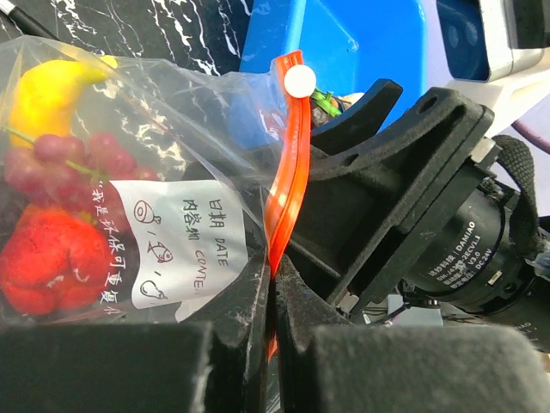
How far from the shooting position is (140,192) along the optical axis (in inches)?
5.99

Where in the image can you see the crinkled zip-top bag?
(186, 112)

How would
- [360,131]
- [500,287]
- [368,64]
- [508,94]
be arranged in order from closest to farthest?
[508,94] < [500,287] < [360,131] < [368,64]

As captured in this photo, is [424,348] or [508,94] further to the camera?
[508,94]

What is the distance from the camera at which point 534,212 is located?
0.153 m

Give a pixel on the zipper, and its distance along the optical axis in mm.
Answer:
[290, 172], 134 mm

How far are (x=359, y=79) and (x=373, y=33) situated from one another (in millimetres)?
89

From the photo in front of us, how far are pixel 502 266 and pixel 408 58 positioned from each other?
549mm

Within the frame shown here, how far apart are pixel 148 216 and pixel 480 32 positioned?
152mm

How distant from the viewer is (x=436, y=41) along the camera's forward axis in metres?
0.673

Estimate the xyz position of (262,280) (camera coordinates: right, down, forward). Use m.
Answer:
(-0.004, 0.021, 0.107)

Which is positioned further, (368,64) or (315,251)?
(368,64)

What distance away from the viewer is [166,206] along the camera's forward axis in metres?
0.150

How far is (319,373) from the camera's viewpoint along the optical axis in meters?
0.032

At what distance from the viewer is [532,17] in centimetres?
13.7

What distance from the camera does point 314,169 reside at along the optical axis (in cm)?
14.0

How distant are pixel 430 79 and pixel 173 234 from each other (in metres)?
0.695

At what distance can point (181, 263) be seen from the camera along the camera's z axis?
0.150 meters

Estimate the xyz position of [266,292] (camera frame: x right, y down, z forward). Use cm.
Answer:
(-0.2, 2.4, 10.5)
